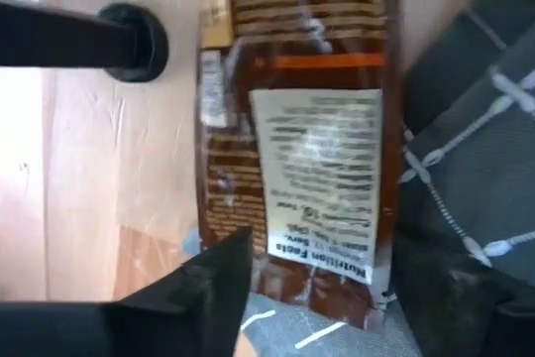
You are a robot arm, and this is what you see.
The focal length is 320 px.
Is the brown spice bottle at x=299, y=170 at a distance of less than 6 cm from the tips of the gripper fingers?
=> yes
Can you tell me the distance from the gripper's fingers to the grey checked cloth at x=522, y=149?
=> 6.3 cm
